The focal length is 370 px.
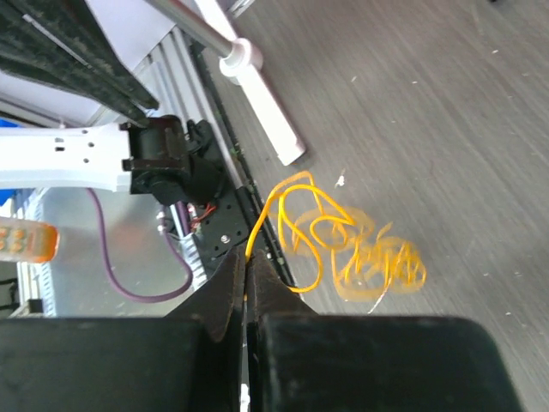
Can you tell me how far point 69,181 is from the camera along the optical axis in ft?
1.214

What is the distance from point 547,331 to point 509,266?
0.182 ft

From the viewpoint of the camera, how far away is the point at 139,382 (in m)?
0.029

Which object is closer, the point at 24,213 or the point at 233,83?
the point at 233,83

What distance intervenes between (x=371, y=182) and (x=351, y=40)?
0.178 m

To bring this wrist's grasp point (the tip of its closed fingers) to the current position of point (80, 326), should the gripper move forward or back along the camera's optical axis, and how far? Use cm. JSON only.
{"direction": "back", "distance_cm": 11.6}

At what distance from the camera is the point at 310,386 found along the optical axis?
30 mm

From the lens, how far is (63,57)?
0.131 metres

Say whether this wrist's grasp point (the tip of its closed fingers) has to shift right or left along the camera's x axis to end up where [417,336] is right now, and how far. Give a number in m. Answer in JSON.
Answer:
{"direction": "right", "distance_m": 0.024}

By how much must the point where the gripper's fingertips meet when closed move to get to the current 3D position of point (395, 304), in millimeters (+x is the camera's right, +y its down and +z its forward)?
(129, 76, 218)

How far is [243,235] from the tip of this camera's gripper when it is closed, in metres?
0.320

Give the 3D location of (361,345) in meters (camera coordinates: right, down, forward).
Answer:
(0.008, 0.012, 0.032)

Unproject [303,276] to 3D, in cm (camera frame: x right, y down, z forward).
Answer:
(3.2, 8.0, 42.3)

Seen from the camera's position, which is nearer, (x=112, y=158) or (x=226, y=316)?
(x=226, y=316)

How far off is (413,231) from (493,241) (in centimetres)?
6.8

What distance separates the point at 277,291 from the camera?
0.317ft

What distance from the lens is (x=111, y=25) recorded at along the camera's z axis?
1.950 feet

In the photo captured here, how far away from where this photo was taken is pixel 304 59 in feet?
1.572

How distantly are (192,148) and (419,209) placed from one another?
0.314 m

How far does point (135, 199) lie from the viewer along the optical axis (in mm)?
604

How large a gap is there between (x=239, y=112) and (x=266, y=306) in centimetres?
46.5

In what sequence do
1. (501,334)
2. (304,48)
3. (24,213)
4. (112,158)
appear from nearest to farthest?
(501,334) < (112,158) < (304,48) < (24,213)

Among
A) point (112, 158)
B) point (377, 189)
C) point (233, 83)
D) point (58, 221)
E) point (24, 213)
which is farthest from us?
point (24, 213)

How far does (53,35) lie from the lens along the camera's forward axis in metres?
0.126

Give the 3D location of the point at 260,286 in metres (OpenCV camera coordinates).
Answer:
(-0.004, 0.022, 0.100)

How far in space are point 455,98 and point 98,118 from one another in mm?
623

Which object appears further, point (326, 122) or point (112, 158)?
point (326, 122)
